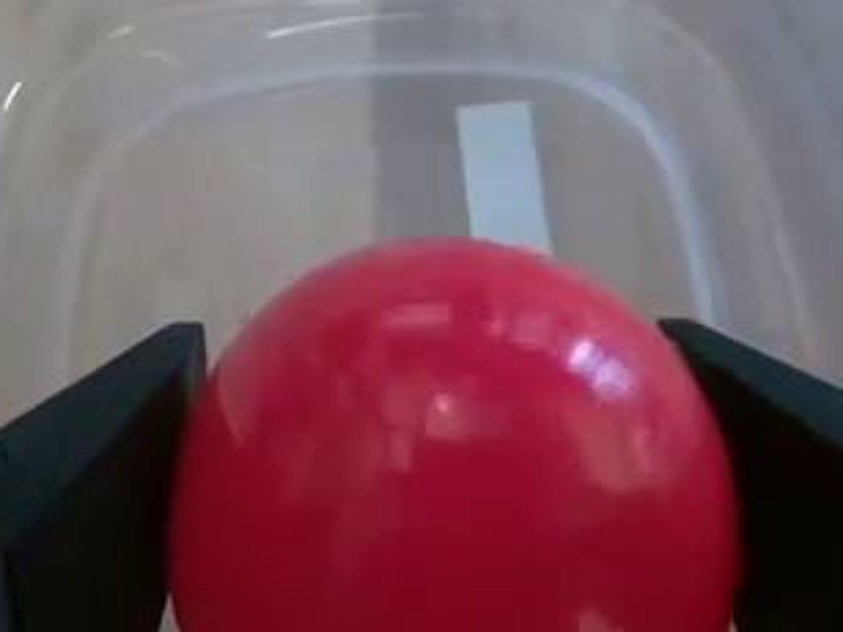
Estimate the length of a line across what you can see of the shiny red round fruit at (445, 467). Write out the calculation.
Actual size: about 4.9 cm
Edge pixels: (179, 467), (731, 467)
Size in the image = 731 - 179 = 552 px
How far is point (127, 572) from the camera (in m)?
0.08
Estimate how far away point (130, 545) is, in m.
0.08
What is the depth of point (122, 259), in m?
0.15
